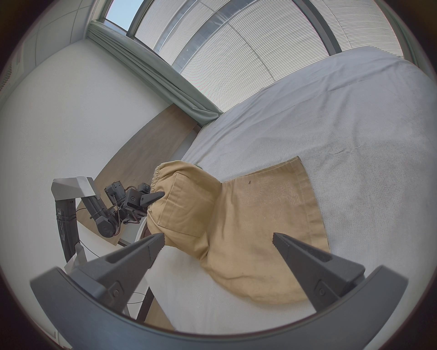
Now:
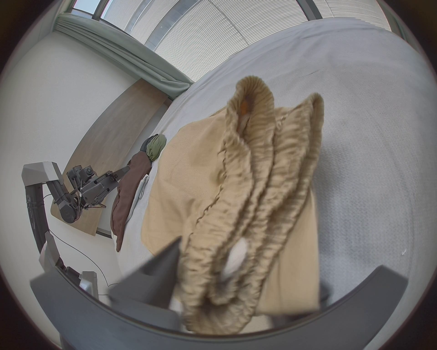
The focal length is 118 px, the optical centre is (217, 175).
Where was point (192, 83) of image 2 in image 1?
[221, 114]
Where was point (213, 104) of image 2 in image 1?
[255, 155]
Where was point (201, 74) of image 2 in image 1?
[230, 105]
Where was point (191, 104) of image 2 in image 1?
[229, 144]
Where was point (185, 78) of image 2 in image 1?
[214, 107]
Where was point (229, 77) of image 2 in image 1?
[265, 126]
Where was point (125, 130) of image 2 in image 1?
[157, 151]
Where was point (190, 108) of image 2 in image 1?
[228, 148]
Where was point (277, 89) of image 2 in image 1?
[313, 162]
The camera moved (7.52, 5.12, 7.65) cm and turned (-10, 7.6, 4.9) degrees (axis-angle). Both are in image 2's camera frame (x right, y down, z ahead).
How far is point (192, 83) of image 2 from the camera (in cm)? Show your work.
Same point in image 1: (221, 114)
Lens distortion: too large to triangulate
Depth ~ 101.7 cm
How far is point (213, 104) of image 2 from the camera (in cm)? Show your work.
Same point in image 1: (255, 155)
Lens distortion: too large to triangulate
Depth ~ 28.1 cm
